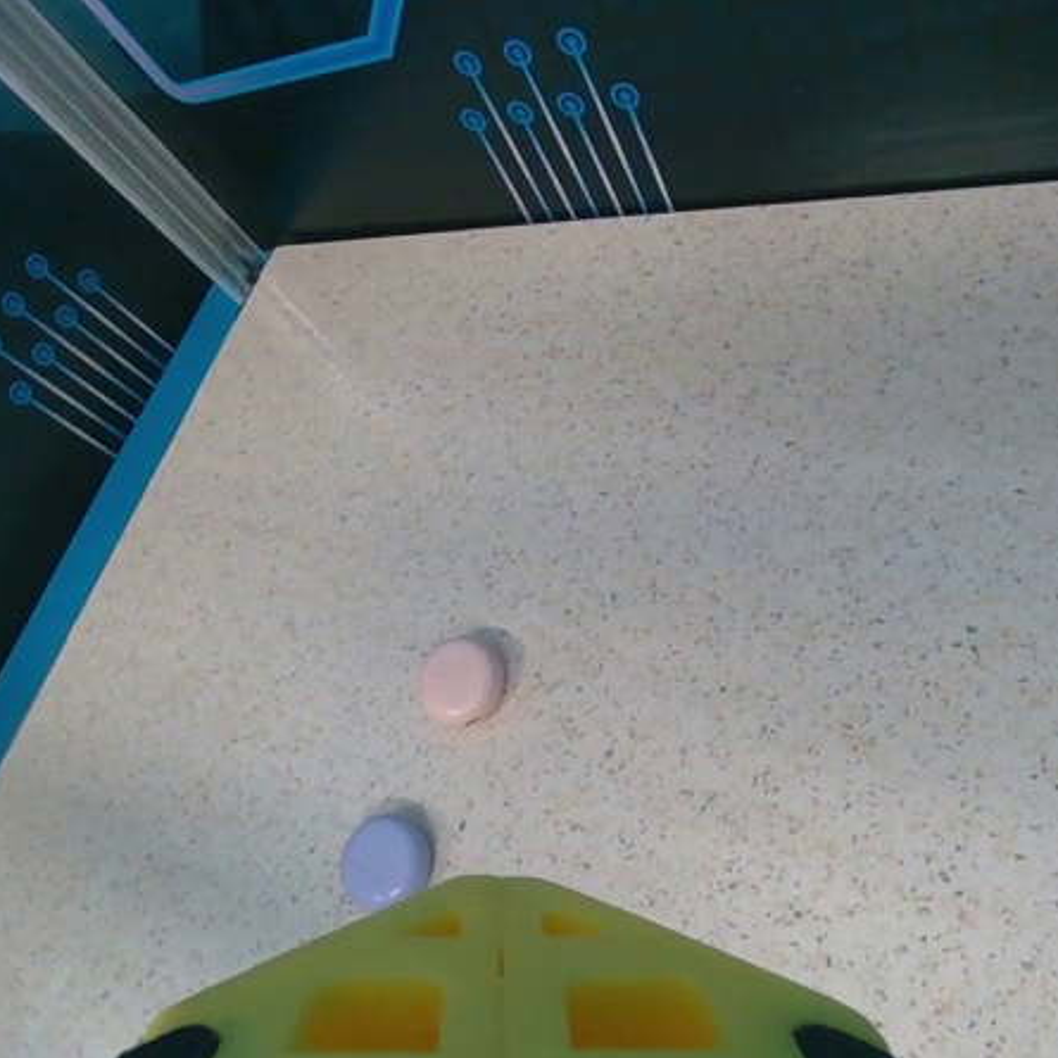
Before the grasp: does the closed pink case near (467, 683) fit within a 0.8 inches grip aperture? No.
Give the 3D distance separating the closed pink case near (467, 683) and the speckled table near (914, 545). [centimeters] ~22.8 centimeters.
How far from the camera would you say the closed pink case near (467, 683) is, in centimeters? ~48.9 centimeters.
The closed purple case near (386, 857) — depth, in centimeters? ~47.3 centimeters.
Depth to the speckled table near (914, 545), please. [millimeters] ~428 millimeters.
